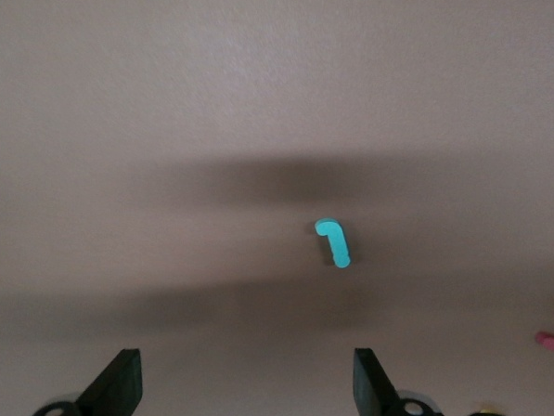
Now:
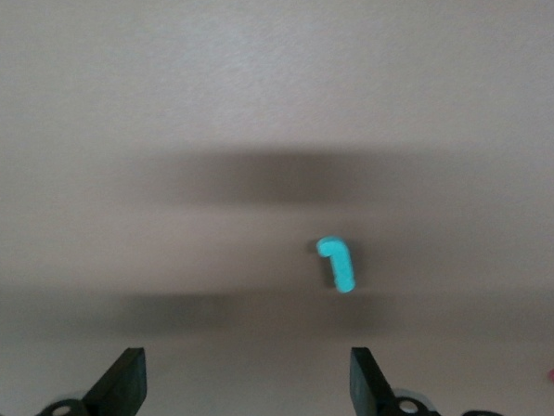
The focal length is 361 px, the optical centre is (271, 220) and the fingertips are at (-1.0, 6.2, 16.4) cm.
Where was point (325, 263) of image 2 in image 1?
[323, 241]
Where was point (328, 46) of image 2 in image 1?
[313, 49]
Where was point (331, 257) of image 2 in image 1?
[328, 236]
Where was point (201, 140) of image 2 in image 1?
[207, 138]
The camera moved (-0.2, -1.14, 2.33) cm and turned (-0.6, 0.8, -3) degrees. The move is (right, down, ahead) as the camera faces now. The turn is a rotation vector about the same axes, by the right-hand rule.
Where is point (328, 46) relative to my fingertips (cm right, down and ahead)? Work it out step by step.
In image 1: (313, 49)
Lens distortion: small, but the point shifts too little to triangulate reliably
Depth ≈ 17.9 cm
Right of the camera = (x − centre x) × depth ÷ focal length = (328 − 271) × 17.9 ÷ 361 = 2.8 cm
Down from the camera = (y − centre y) × depth ÷ focal length = (46 − 220) × 17.9 ÷ 361 = -8.6 cm
Offset = (right, down, depth) − fingertips = (2.8, -8.6, 17.9) − (-1.0, 6.2, 16.4) = (3.8, -14.8, 1.5) cm
If I closed now, would that point be between the fingertips? no
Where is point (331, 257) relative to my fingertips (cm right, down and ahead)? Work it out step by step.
In image 1: (328, 236)
Lens distortion: small
With the camera's turn undone = (328, 236) rotated by (0.6, -0.8, 3) degrees = (322, 235)
Disparity in y = 235 − 257 = -22 px
Pixels from centre = 235 − 220 = 15 px
Depth = (focal length × move down − pixels from centre × move ahead) ÷ disparity = (361 × (-1.14) − 15 × 2.33) ÷ (-22) = (-411.54 − 34.95) ÷ (-22) = -446.49 ÷ (-22) = 20.3 cm
Right of the camera = (x − centre x) × depth ÷ focal length = (331 − 271) × 20.3 ÷ 361 = 3.4 cm
Down from the camera = (y − centre y) × depth ÷ focal length = (257 − 220) × 20.3 ÷ 361 = 2.1 cm
Offset = (right, down, depth) − fingertips = (3.4, 2.1, 20.3) − (-1.0, 6.2, 16.4) = (4.4, -4.1, 3.9) cm
If I closed now, would that point be between the fingertips? no
